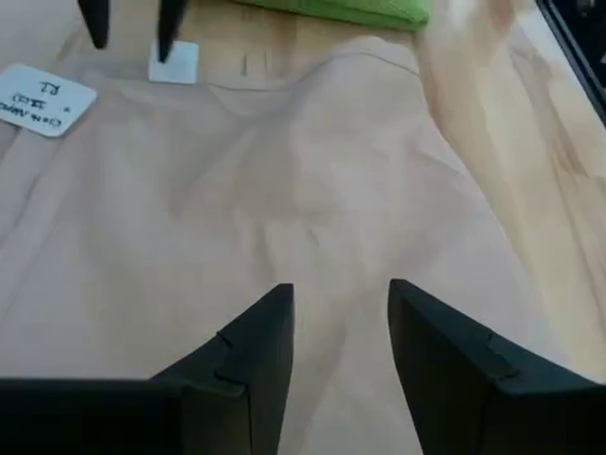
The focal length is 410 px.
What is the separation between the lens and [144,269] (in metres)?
0.17

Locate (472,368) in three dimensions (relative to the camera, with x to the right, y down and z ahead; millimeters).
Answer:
(27, 22, 63)

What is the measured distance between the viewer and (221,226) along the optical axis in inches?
7.54

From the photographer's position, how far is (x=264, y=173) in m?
0.21

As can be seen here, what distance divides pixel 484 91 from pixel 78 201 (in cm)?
26.6

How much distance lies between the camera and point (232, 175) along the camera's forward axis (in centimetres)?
20.9

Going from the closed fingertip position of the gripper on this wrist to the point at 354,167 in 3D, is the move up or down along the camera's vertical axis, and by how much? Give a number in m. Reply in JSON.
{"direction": "up", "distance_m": 0.053}

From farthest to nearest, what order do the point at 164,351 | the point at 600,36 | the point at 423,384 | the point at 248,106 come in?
the point at 600,36 > the point at 248,106 > the point at 164,351 > the point at 423,384

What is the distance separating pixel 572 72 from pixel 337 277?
0.28 m

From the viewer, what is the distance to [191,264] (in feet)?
0.59

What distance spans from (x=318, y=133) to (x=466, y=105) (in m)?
0.12

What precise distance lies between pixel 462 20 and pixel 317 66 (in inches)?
6.56

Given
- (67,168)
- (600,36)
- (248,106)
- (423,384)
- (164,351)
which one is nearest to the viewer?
(423,384)

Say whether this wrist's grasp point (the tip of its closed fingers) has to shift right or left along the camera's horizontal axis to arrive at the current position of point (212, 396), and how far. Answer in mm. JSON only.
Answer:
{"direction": "left", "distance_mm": 21}

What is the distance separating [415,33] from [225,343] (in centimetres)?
31.8

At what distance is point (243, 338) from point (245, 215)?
0.13 meters

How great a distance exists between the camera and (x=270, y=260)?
18.6 cm

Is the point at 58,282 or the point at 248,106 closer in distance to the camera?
the point at 58,282

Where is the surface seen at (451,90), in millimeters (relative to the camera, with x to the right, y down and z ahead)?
(103, -95, 283)

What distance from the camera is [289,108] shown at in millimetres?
237

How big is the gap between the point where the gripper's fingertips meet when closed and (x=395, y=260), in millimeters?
92

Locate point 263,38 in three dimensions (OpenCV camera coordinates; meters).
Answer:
(-0.027, -0.130, 0.281)

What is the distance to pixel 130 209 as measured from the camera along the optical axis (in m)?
0.19

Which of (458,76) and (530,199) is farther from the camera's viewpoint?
(458,76)

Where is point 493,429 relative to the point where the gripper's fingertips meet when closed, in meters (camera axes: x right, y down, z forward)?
(0.016, 0.009, -0.051)

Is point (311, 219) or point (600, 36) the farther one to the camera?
point (600, 36)

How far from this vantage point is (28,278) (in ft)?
0.54
